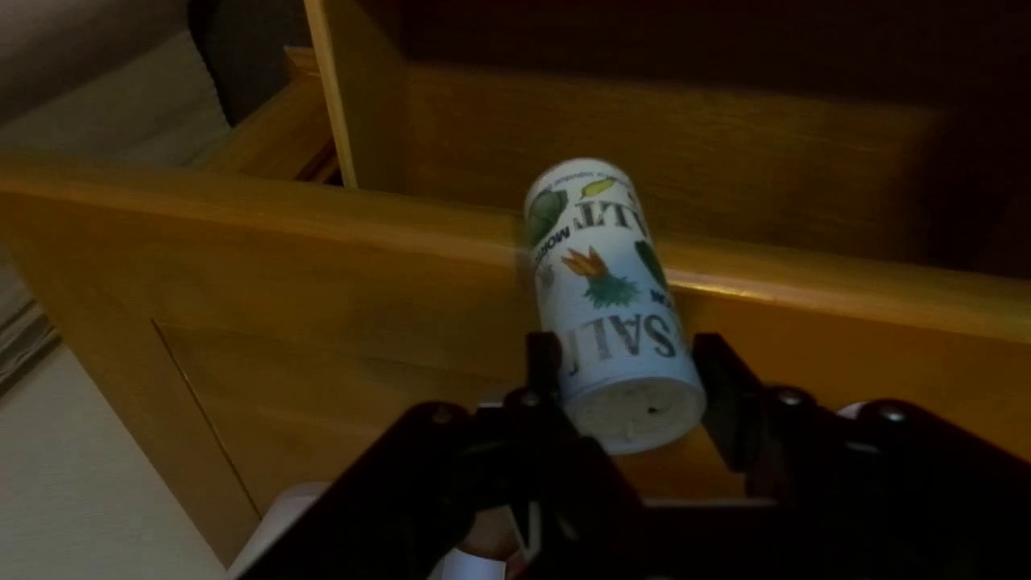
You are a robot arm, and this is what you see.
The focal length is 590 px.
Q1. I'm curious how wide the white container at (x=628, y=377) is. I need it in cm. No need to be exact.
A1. 4 cm

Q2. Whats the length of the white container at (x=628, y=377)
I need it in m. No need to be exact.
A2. 0.09 m

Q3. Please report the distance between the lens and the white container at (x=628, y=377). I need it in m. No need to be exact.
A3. 0.14 m

